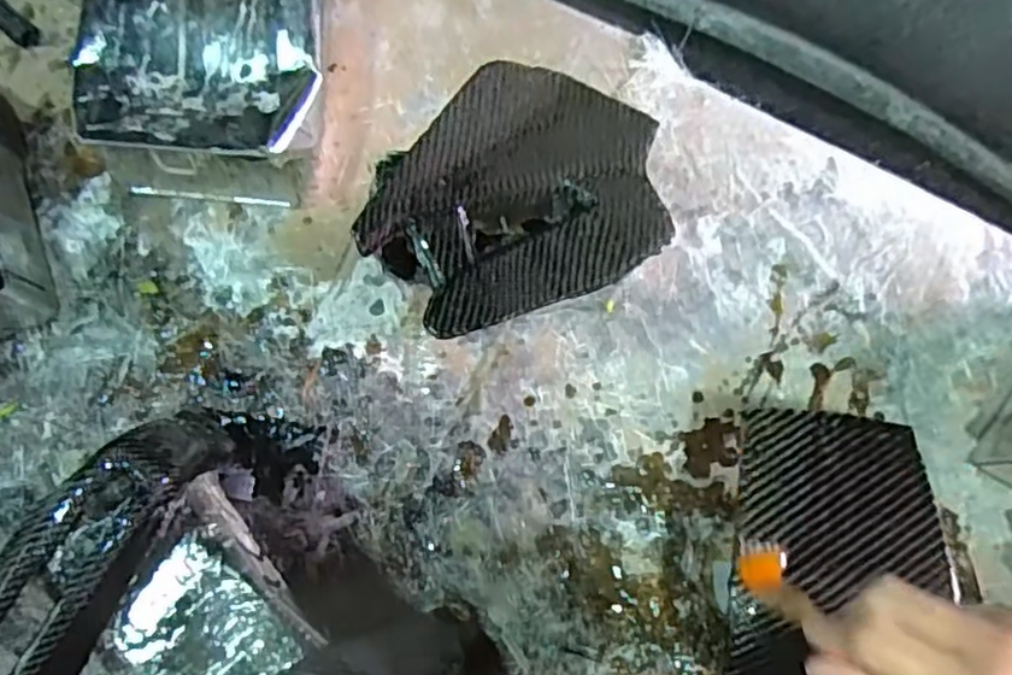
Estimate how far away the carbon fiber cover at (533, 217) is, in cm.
47.6
